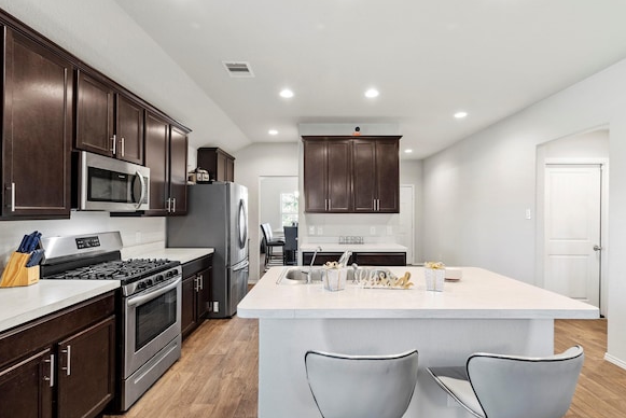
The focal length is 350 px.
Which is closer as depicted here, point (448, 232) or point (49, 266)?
point (49, 266)

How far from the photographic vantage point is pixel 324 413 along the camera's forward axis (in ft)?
4.56

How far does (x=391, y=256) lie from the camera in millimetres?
4513

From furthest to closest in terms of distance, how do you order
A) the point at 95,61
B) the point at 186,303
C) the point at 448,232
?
the point at 448,232 → the point at 186,303 → the point at 95,61

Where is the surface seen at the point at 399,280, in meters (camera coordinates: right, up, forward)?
(0.53, -0.44, 2.14)

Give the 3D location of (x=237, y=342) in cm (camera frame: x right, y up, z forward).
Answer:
(-79, -140, 368)

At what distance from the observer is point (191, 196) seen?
4.41 meters

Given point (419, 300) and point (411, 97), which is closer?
point (419, 300)

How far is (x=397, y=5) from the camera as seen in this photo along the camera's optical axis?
221cm

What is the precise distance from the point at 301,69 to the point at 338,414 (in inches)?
109

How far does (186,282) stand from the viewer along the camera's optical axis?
365cm

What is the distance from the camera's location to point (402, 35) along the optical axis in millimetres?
2567

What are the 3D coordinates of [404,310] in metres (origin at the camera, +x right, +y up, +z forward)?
(0.43, -0.47, 1.62)

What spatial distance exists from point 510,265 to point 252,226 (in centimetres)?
414

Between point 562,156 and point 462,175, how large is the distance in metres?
1.73

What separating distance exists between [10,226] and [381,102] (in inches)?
141

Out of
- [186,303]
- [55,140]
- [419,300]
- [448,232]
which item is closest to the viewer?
[419,300]

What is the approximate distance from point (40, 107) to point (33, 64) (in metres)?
0.23

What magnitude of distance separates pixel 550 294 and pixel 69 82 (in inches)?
124

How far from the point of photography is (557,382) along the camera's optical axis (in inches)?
51.5

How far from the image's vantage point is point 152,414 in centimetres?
233

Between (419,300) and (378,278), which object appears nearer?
(419,300)

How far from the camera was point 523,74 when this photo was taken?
3.27 meters
